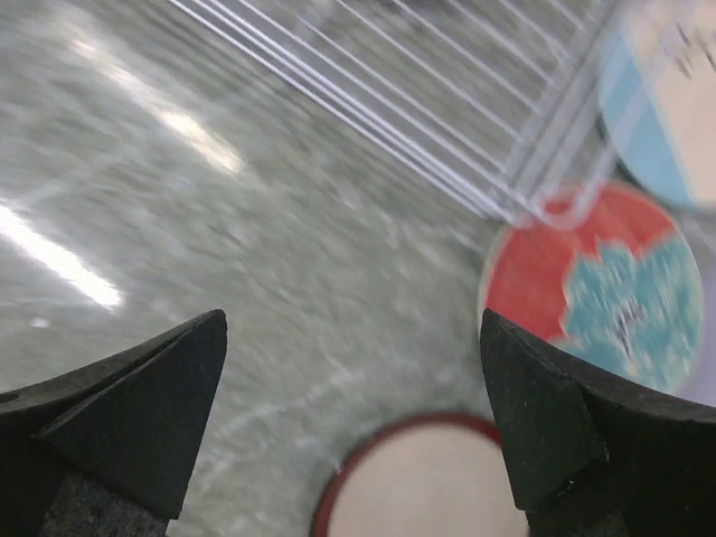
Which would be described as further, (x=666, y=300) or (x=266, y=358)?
(x=666, y=300)

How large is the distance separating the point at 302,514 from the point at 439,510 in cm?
11.4

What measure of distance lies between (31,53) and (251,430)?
0.315 meters

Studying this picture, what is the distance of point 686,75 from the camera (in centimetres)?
41.3

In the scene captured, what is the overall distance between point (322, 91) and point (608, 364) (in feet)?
1.111

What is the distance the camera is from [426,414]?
0.364 meters

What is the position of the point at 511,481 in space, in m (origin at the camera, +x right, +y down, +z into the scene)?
(0.038, 0.057, 0.115)

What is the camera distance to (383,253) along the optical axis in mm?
359

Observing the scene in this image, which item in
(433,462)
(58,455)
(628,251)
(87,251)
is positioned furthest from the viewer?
(628,251)

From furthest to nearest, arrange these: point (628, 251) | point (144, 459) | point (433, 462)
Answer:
1. point (628, 251)
2. point (433, 462)
3. point (144, 459)

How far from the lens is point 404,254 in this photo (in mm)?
362

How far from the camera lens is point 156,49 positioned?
32.5 centimetres

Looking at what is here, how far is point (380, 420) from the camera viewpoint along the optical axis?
0.356m

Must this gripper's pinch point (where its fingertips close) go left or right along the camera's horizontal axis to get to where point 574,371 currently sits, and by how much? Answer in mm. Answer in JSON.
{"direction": "right", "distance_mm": 48}

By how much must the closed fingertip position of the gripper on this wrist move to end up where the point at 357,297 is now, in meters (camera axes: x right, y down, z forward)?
(-0.002, 0.006, 0.205)

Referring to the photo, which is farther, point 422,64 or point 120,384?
point 422,64

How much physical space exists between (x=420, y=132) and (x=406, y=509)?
0.312 meters

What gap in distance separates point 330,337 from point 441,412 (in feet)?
0.373

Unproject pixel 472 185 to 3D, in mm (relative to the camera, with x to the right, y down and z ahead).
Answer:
(90, -69, 374)

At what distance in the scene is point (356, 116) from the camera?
0.355 m

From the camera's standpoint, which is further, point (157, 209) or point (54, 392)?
point (157, 209)

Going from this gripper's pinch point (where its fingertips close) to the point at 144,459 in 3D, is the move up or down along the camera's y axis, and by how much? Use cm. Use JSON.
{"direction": "down", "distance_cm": 2.4}

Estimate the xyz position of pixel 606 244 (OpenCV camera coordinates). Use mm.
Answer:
(213, -19, 386)

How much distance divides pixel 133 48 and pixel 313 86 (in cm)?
13.4

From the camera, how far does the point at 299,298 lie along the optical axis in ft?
1.131

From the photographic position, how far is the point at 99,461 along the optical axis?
0.261 ft

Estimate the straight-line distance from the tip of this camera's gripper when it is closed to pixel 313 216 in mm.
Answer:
210
